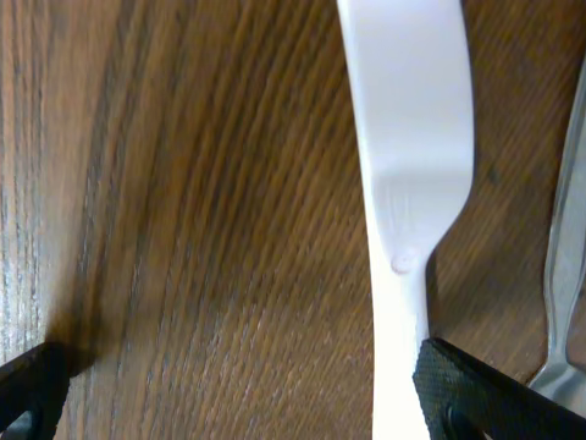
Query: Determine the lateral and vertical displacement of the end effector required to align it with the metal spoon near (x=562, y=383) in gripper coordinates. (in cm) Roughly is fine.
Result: Shift 9 cm right and 2 cm down.
